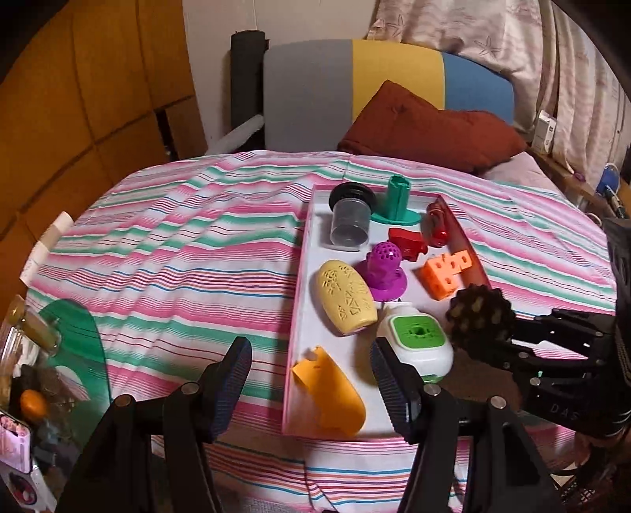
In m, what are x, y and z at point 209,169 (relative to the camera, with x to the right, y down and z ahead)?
(-0.210, -0.221, 0.438)

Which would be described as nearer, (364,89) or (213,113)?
(364,89)

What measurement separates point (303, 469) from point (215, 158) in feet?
2.033

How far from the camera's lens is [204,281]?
0.261 m

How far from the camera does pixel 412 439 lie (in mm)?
61

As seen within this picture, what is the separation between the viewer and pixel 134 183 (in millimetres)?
510

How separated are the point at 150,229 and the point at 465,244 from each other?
462 millimetres

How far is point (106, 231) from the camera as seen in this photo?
368 millimetres

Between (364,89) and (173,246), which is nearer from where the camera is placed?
(173,246)

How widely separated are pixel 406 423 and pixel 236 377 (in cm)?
6.8

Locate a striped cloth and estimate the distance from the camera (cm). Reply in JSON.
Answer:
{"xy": [178, 253], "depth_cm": 29.6}

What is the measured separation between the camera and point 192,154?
111.8cm

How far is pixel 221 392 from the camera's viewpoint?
0.244 feet

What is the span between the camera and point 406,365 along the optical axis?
90 mm

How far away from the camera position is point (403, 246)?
0.791 feet

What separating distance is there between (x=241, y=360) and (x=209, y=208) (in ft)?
1.050

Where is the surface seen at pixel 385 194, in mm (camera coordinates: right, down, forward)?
(103, -112, 311)

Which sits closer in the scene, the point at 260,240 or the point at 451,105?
the point at 260,240
